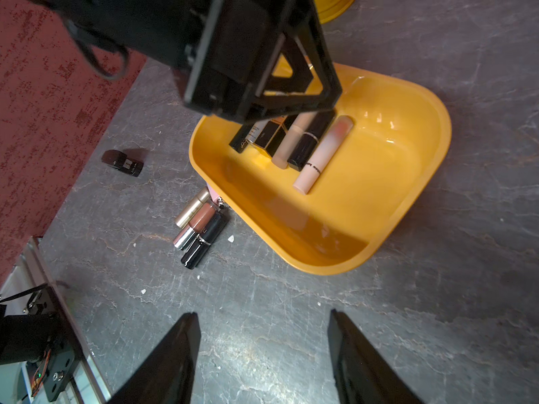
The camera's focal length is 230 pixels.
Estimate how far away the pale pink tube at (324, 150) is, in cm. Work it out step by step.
True span ~ 9.6 cm
Endpoints: (297, 190), (348, 116)
Span in the image = sqrt((348 - 297)**2 + (190 - 116)**2) = 90 px
Depth = focal length * true span / span in the image = 230 * 9.6 / 90 = 24.5 cm
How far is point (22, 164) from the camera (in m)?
0.53
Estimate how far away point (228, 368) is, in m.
0.24
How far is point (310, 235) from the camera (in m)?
0.24
